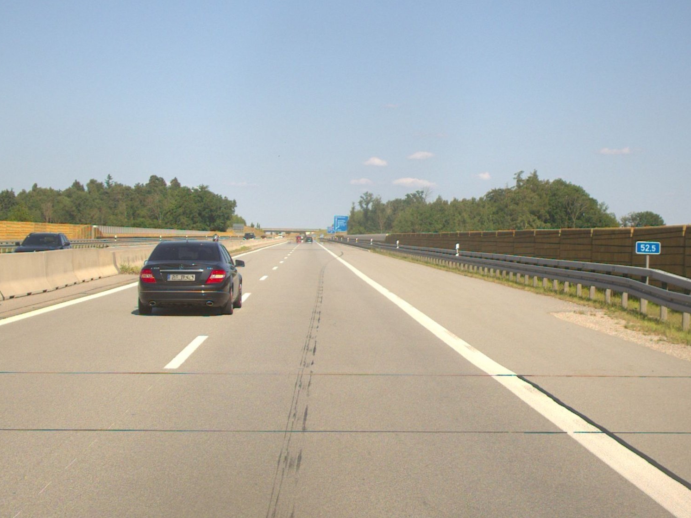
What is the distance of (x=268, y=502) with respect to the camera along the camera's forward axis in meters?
8.91

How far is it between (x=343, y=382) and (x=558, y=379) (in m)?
2.27

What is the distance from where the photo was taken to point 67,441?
11.3 metres

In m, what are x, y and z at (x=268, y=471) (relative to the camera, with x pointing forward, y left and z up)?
(10.09, 0.49, -1.35)

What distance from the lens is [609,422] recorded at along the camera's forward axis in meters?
12.8

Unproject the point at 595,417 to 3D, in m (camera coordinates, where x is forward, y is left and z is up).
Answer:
(13.42, -2.11, -1.33)

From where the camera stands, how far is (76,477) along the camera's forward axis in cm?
971

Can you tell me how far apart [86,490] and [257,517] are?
1.31 metres

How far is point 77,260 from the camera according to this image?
44.1 m

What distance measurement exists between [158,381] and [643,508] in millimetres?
7997

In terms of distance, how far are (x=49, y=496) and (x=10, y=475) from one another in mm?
848

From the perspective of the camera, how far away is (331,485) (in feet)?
31.2

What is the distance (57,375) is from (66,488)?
7.16 meters

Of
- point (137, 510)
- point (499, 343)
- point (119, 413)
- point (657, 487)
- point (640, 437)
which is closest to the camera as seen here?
point (137, 510)

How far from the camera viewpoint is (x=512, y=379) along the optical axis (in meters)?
16.5

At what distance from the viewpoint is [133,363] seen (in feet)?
59.1

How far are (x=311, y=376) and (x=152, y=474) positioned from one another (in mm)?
6785

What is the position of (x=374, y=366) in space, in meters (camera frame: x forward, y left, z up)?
(17.80, -0.32, -1.20)

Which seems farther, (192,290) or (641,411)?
(192,290)

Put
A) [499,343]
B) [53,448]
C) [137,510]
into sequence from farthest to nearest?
[499,343] → [53,448] → [137,510]

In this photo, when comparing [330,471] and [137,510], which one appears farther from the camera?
[330,471]

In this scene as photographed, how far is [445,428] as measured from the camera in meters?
12.3

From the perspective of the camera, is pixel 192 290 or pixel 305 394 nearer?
pixel 305 394
